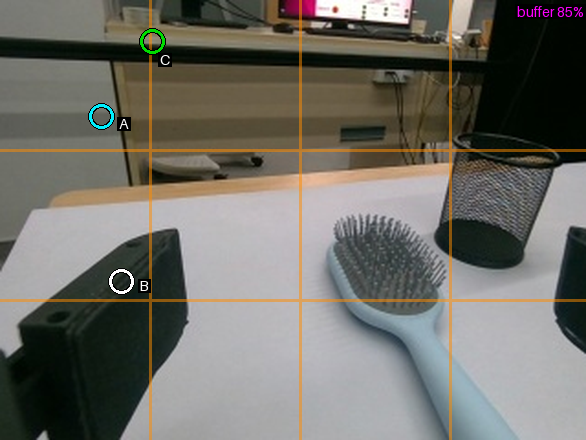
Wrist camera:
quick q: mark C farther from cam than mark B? yes
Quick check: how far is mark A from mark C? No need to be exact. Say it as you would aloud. twenty-nine centimetres
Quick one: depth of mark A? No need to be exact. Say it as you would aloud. one hundred thirty centimetres
